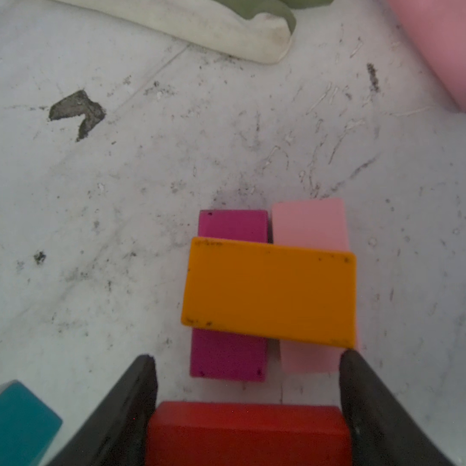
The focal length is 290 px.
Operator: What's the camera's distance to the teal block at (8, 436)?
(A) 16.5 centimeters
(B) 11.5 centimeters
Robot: B
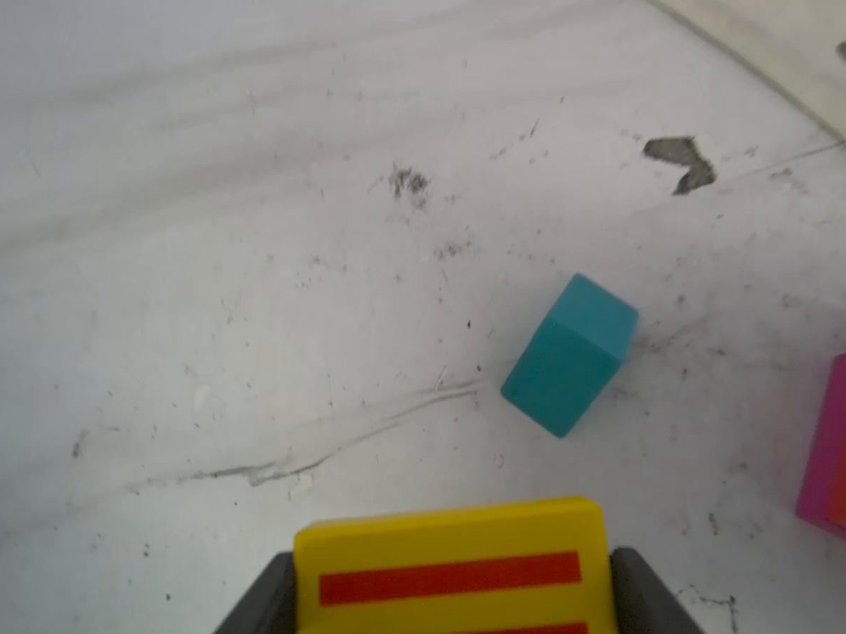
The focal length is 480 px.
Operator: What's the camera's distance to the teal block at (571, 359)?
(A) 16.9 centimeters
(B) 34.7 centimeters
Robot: A
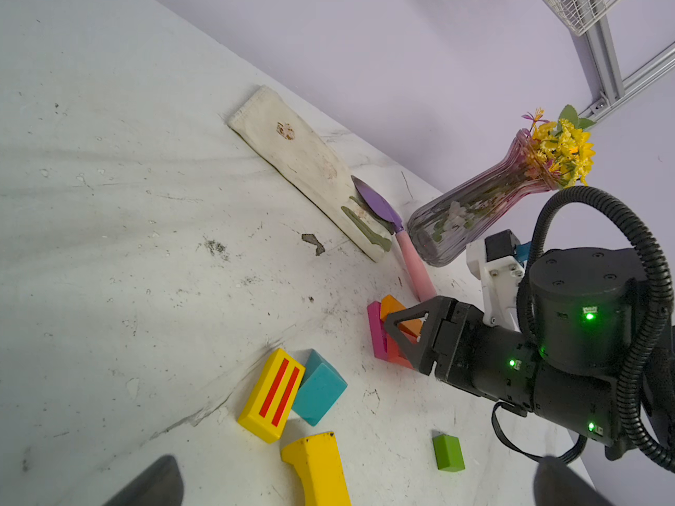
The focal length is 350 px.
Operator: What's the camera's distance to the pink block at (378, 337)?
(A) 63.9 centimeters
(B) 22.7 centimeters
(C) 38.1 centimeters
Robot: C
